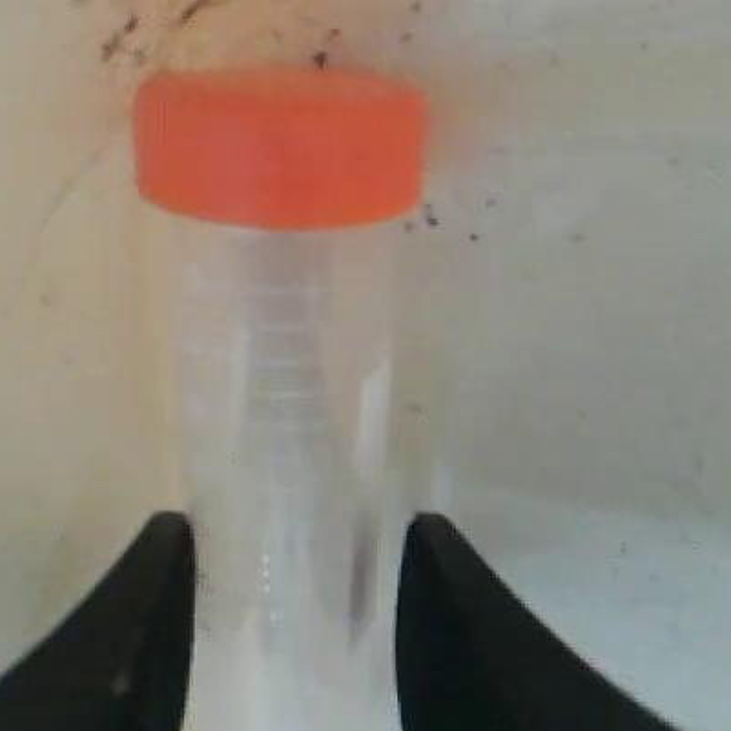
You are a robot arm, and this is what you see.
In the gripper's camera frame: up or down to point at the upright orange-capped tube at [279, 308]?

Up.

